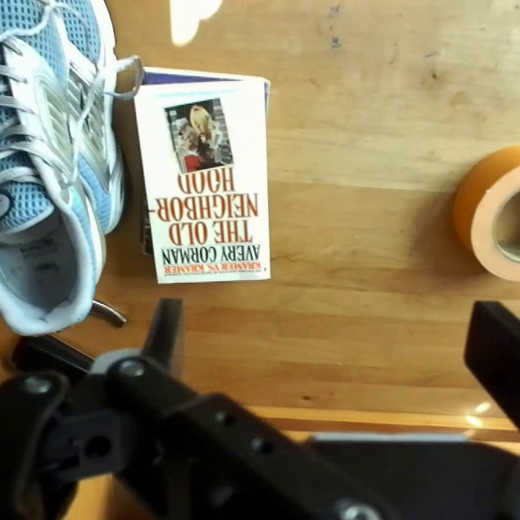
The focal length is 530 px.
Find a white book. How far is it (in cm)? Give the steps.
Location: (201, 109)
Endpoints: (201, 72), (203, 282)
Span in the image = √((203 − 201)² + (282 − 72)²) = 210 px
Real span ≈ 18.5 cm
Distance = focal length × real span / span in the image = 530 × 18.5 / 210 = 46.7 cm
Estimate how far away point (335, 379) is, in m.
0.604
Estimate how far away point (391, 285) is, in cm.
55.1
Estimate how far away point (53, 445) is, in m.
0.100
